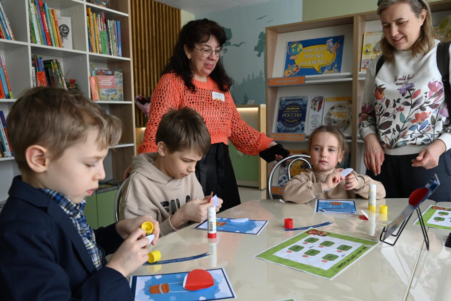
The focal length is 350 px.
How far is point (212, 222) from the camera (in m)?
1.200
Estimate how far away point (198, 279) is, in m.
0.846
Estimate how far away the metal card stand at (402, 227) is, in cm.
113.0
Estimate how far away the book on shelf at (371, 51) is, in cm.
289.5
